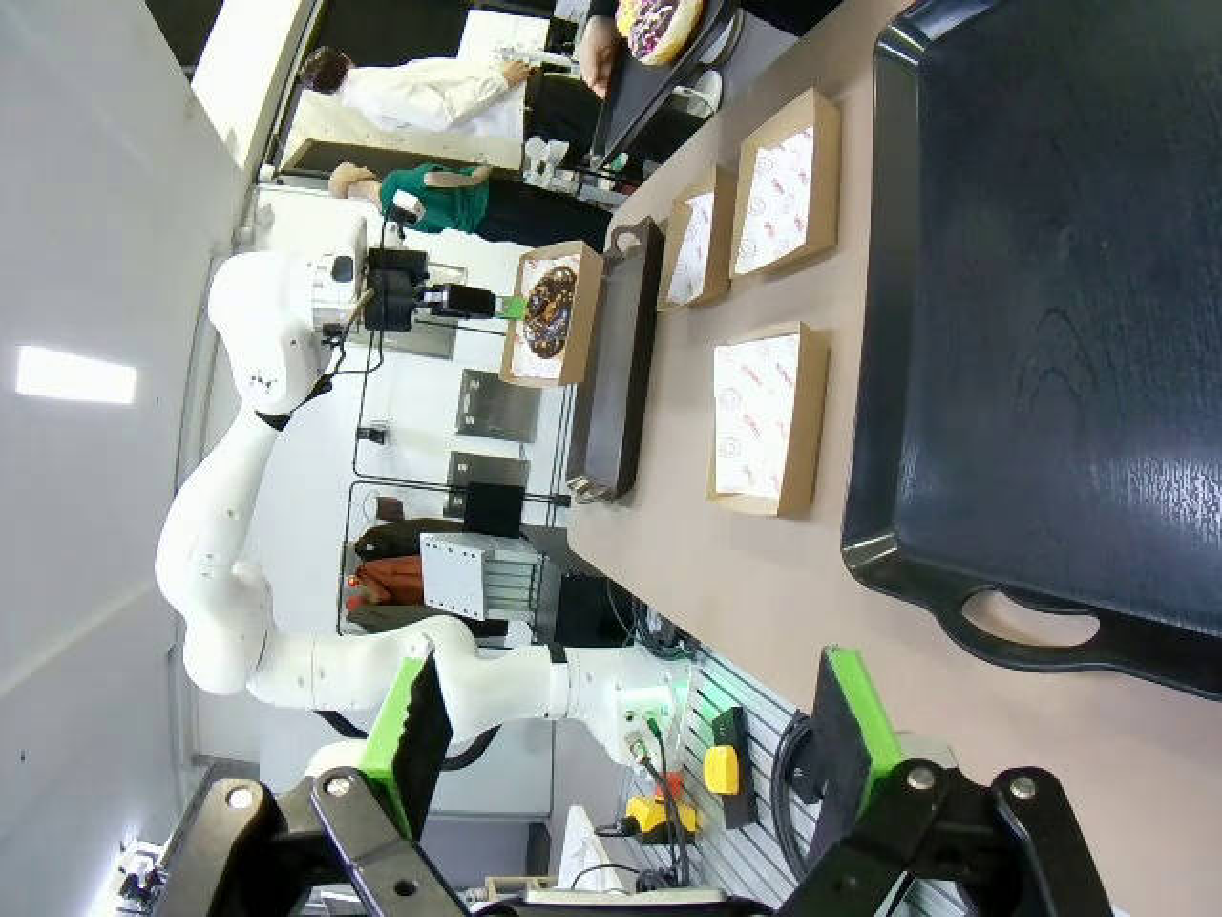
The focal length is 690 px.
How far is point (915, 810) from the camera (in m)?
0.082
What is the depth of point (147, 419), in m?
2.998
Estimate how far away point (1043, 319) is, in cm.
29.6
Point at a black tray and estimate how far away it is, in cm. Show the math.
Position in the image: (600, 440)
Endpoints: (597, 499), (633, 227)
Span in the image = √((633 − 597)² + (499 − 227)²) = 274 px
Physical span ≈ 41.7 cm
Depth = focal length × physical span ÷ span in the image = 690 × 41.7 ÷ 274 = 105.0 cm
